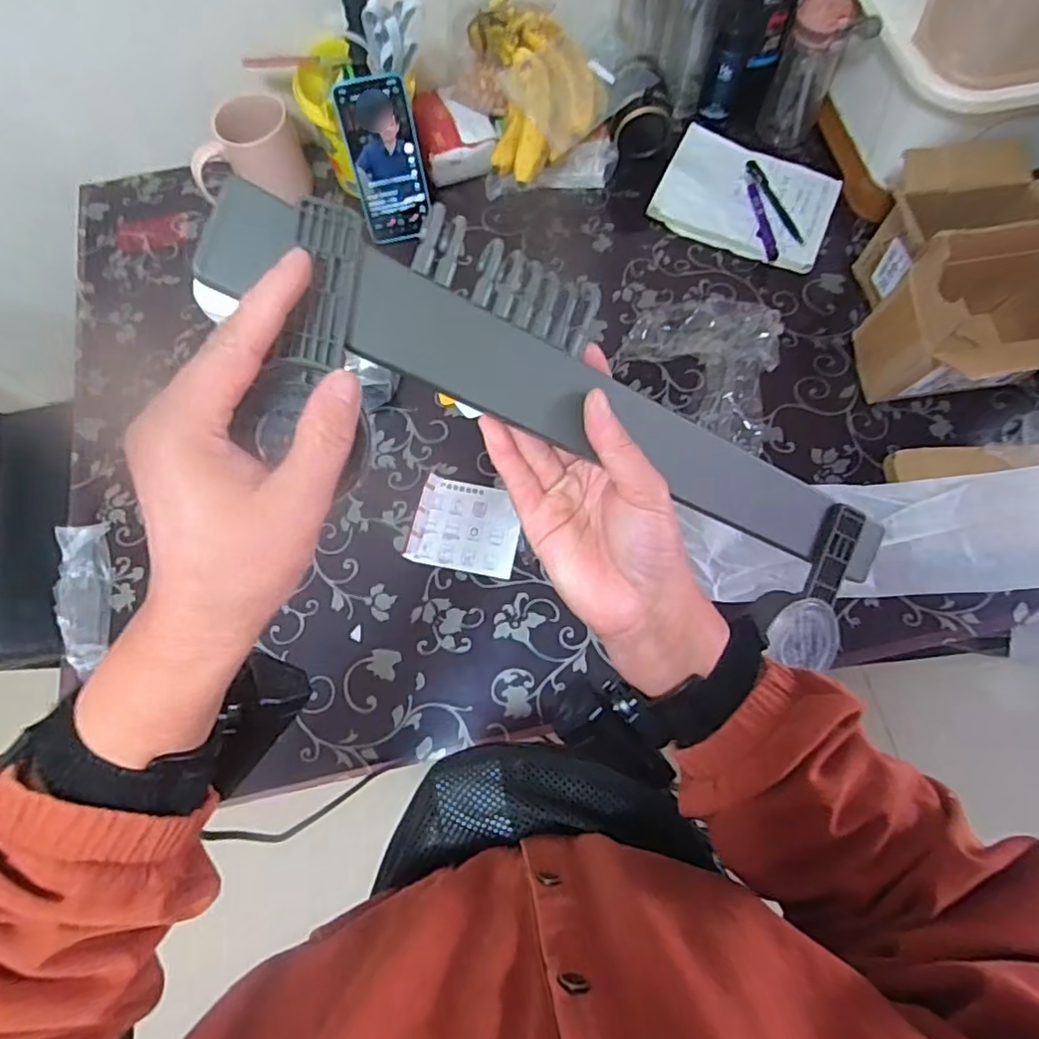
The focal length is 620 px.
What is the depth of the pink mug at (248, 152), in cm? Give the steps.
Opposite edges: (190, 168), (310, 168)
True span parallel to the image plane ≈ 14.7 cm
Span in pixels = 310 - 190 = 120 px
Depth = focal length × true span / span in pixels = 620 × 14.7 / 120 = 76.0 cm
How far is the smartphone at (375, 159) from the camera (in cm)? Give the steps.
Opposite edges: (364, 76), (410, 240)
True span parallel to the image plane ≈ 19.8 cm
Span in pixels = √((410 - 364)² + (240 - 76)²) = 170 px
Depth = focal length × true span / span in pixels = 620 × 19.8 / 170 = 72.2 cm
